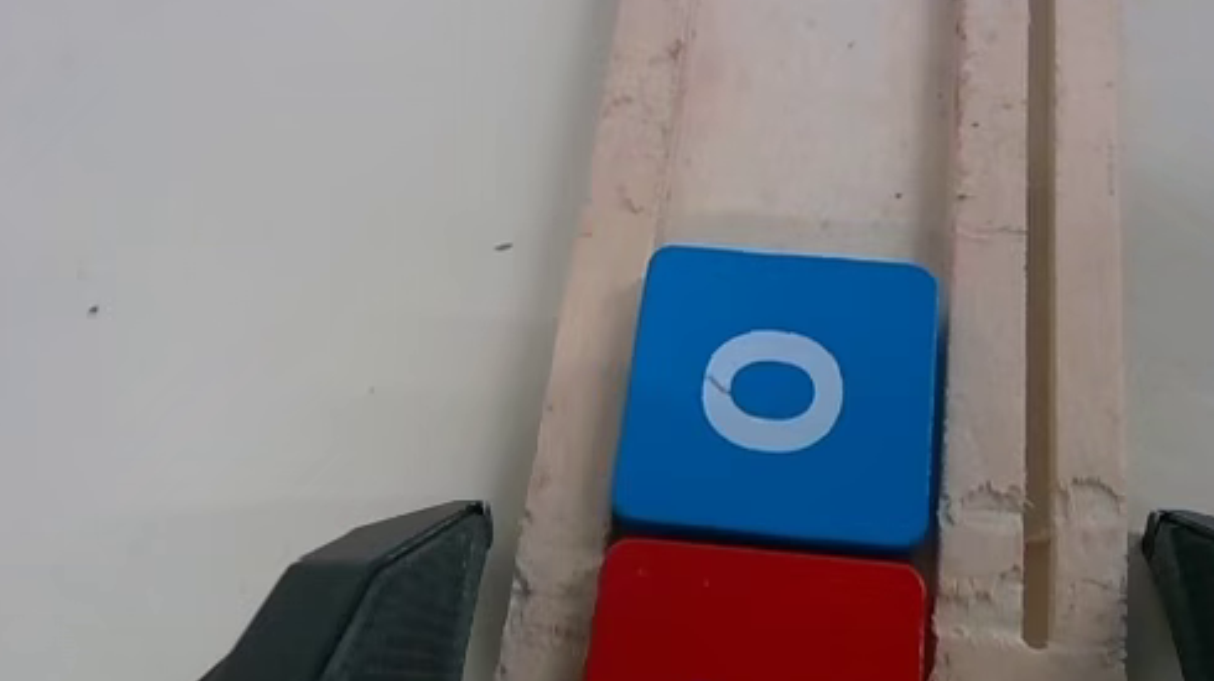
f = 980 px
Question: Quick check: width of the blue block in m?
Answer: Approximately 0.030 m.

